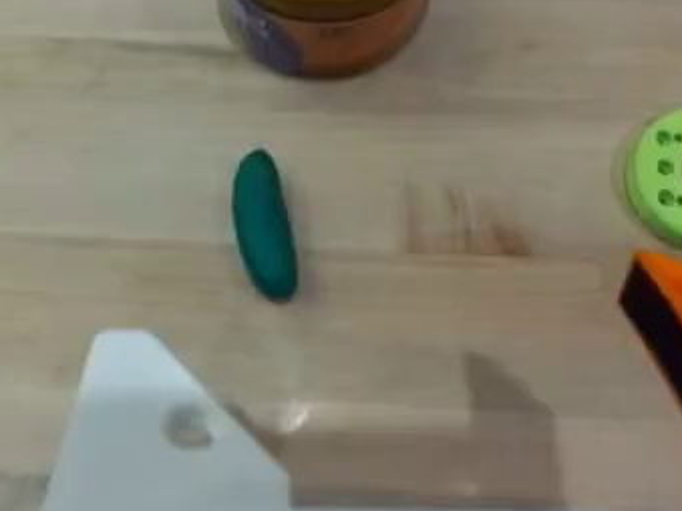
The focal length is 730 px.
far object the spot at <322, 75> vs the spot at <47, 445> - The spot at <322, 75>.
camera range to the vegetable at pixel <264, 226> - 0.409 meters.
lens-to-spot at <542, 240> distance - 0.450 meters.
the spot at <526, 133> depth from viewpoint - 0.470 meters.
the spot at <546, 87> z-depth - 0.481 meters.
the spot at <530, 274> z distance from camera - 0.444 meters.
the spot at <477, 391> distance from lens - 0.423 meters.
